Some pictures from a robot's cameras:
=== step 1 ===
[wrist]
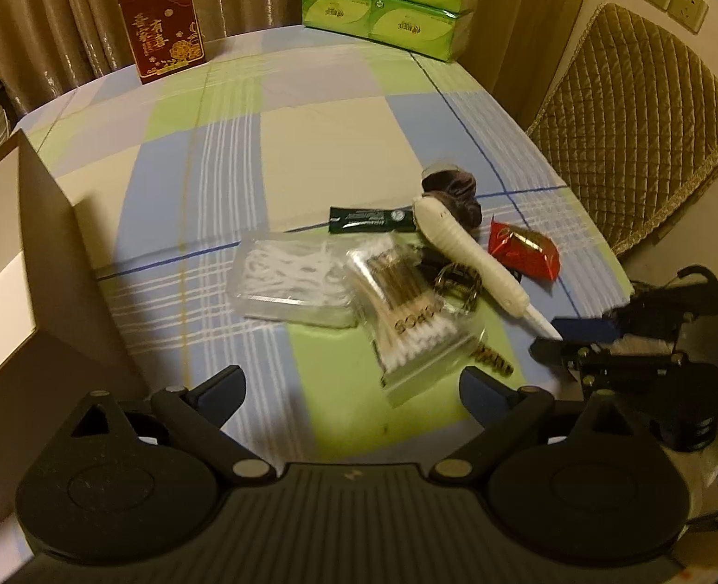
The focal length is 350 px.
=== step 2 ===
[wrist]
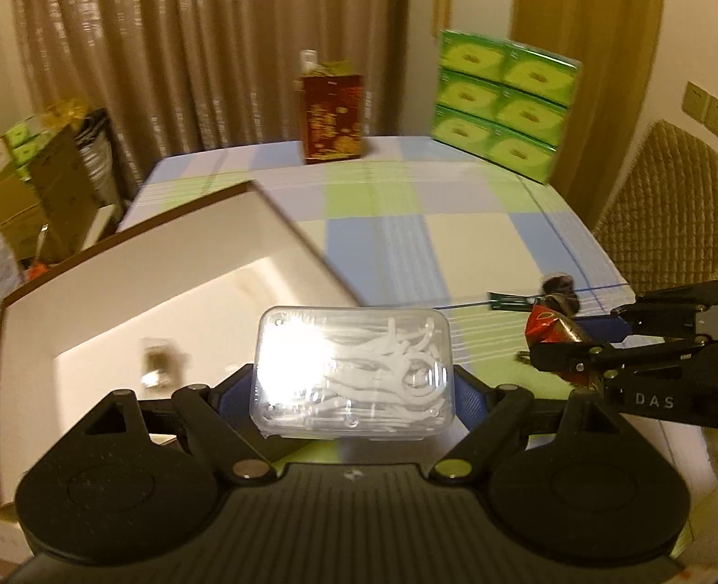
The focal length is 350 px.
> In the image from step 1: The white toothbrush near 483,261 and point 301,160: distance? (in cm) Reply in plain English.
Just about 18.8 cm.
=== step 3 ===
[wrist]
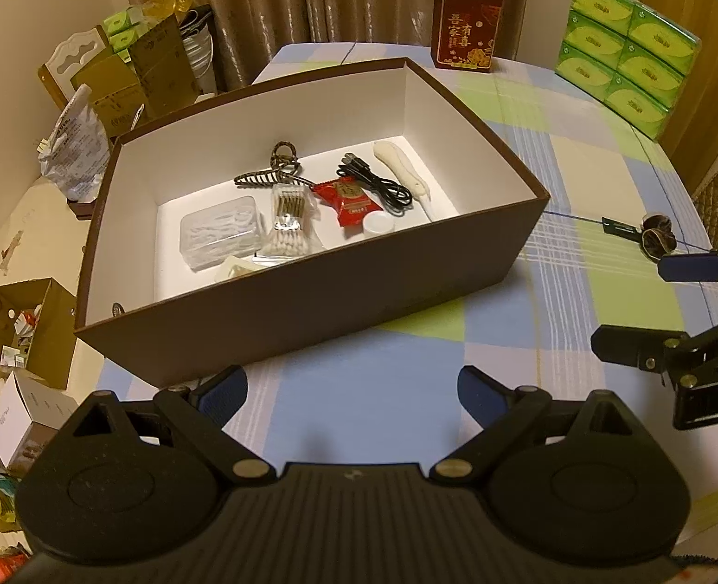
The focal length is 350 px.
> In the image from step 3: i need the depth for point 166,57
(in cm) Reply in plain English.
Close to 86.5 cm.
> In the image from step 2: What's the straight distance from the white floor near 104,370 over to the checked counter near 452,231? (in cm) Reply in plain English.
48.7 cm or so.
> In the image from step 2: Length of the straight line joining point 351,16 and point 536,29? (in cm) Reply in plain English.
Just about 88.8 cm.
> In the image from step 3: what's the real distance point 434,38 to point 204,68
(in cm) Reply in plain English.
I'd say 114.9 cm.
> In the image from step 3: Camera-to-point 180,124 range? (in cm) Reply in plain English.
I'd estimate 30.0 cm.
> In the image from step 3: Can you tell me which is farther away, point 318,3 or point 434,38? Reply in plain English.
Looks like point 318,3.
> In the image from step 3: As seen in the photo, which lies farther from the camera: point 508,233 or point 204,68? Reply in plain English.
Point 204,68 is farther.
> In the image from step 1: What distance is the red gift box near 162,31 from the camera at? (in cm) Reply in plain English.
It's about 31.2 cm away.
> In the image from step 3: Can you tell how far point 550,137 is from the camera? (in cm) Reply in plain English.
I'd say 42.5 cm.
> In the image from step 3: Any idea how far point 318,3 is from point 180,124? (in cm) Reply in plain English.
It comes to 126.9 cm.
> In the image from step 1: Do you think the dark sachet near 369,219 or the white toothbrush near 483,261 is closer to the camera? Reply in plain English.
Looks like the white toothbrush.
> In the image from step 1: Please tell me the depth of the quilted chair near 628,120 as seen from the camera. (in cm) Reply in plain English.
That's 48.5 cm.
